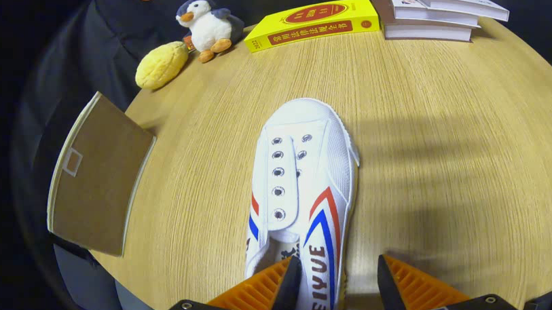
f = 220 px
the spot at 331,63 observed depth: 12.2 in.
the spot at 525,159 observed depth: 4.7 in.
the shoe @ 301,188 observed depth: 6.3 in.
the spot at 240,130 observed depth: 11.9 in.
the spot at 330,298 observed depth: 4.4 in.
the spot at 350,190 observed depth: 6.0 in.
